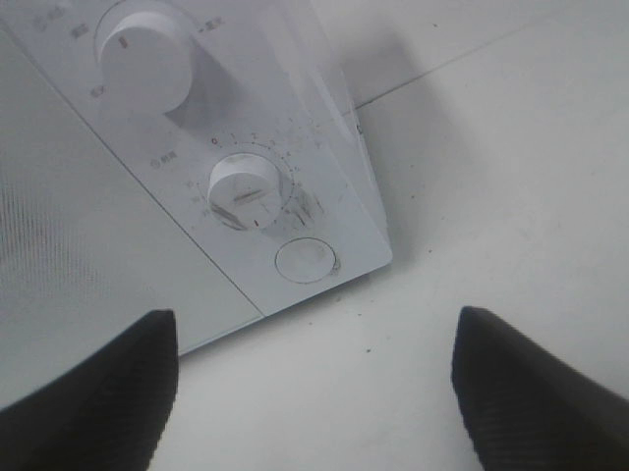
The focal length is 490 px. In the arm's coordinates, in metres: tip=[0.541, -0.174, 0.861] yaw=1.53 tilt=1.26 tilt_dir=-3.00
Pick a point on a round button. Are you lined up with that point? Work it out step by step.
Round button: at (305, 260)
Spot straight below the gripper: below the image
Offset right in the image ≈ -0.053 m
Offset up in the image ≈ 0.130 m
Image right, in the arm's axes = (cos(yaw), sin(yaw)) = (cos(1.53), sin(1.53)) = (0.041, 0.999)
Image up, in the arm's axes = (-sin(yaw), cos(yaw)) = (-0.999, 0.041)
Move = offset right × image right + offset up × image up = -0.053 × (0.041, 0.999) + 0.130 × (-0.999, 0.041) = (-0.132, -0.048) m
New position = tip + move = (0.541, -0.174) + (-0.132, -0.048) = (0.409, -0.222) m
Length of the move = √((-0.132)² + (-0.048)²) = 0.140 m
Lined up (within 0.02 m)? 0.140 ≥ 0.02, so no
